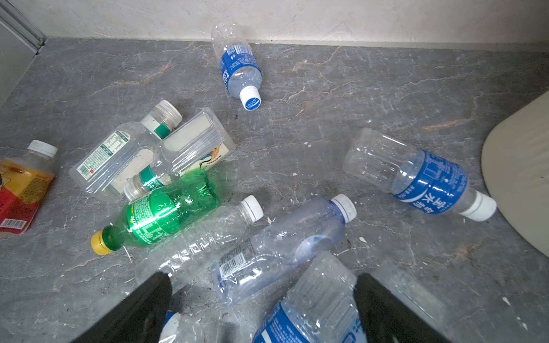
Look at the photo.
What's the depth of the point at (x=453, y=104) in this frame?
Answer: About 31cm.
how much behind the point at (x=279, y=261) is the point at (x=99, y=201)
Answer: About 10cm.
What's the depth of the point at (x=421, y=111) in this frame?
Answer: About 31cm.
